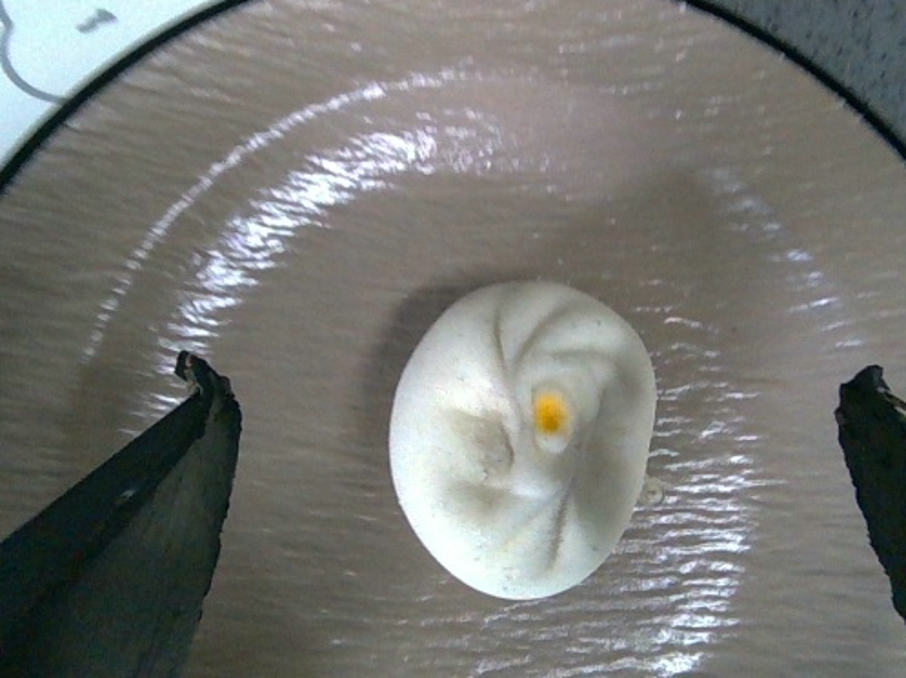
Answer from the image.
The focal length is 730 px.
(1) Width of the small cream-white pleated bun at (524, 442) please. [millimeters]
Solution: 47 mm
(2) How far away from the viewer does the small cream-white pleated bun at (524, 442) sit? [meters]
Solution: 0.125 m
